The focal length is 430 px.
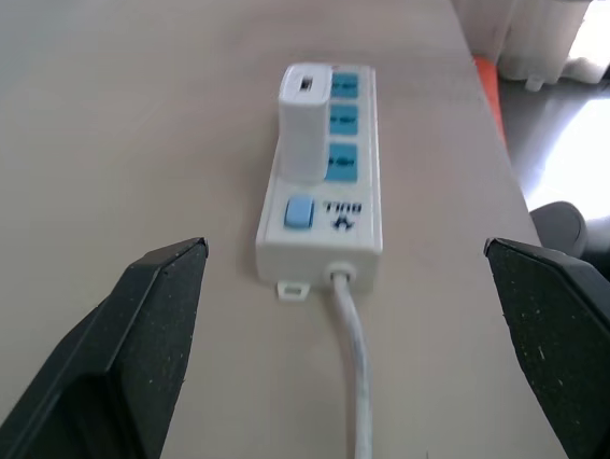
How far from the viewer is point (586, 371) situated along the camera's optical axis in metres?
0.067

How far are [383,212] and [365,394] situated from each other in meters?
0.119

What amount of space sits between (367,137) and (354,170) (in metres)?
0.031

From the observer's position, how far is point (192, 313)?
9.1 centimetres

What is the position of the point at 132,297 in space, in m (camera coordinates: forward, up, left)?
(0.068, -0.011, 0.028)

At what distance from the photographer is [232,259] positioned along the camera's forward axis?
238 mm

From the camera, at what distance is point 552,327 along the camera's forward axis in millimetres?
76

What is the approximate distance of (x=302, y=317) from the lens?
215 millimetres

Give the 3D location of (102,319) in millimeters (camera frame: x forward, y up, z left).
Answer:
(65, -14, 31)

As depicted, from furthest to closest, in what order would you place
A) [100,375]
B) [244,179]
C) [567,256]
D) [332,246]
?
[244,179] → [332,246] → [567,256] → [100,375]

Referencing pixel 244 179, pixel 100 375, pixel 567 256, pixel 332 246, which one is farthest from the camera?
pixel 244 179

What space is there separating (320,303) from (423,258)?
6.7cm

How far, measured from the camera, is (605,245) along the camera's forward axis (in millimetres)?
386

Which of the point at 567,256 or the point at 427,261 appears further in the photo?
the point at 427,261

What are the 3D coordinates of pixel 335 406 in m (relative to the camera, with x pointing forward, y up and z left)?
(0.185, -0.077, -0.013)

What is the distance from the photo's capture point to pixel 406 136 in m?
0.315

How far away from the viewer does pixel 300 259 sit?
0.688 ft

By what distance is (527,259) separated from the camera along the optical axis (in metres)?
0.085

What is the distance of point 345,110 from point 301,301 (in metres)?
0.126

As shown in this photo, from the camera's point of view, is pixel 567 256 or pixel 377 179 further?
pixel 377 179

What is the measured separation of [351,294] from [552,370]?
0.151 metres

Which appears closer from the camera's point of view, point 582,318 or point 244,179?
point 582,318
